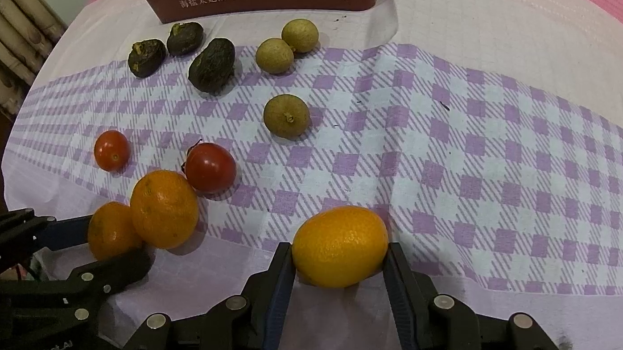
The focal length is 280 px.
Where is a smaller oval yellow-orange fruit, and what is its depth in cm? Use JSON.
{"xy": [340, 247], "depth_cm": 9.9}
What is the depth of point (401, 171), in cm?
12.8
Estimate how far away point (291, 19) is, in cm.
18.9
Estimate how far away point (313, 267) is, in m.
0.101
